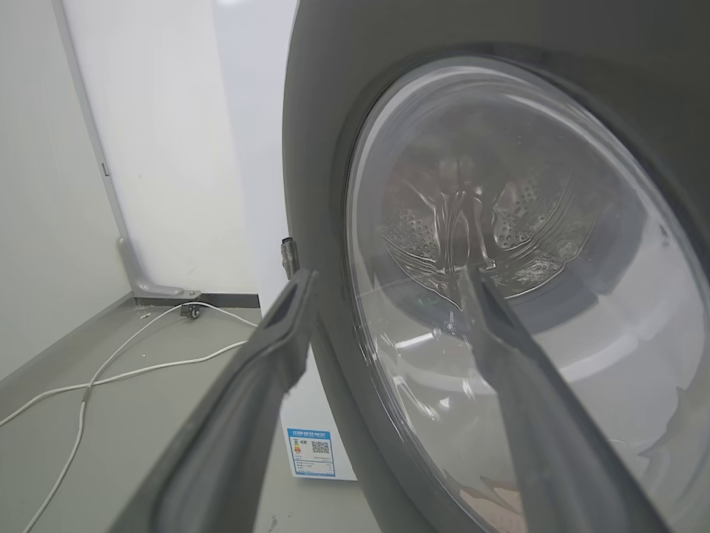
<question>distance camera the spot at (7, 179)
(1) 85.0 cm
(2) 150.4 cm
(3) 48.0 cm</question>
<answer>1</answer>
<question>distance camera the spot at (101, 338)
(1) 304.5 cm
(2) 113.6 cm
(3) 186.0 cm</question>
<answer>2</answer>
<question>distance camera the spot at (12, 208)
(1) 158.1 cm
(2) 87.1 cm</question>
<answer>2</answer>
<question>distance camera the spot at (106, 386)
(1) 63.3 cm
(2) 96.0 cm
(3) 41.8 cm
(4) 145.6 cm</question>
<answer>2</answer>
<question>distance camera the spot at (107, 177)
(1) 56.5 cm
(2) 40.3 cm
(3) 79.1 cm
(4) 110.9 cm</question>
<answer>4</answer>
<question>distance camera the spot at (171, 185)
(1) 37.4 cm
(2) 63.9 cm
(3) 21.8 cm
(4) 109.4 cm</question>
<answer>4</answer>
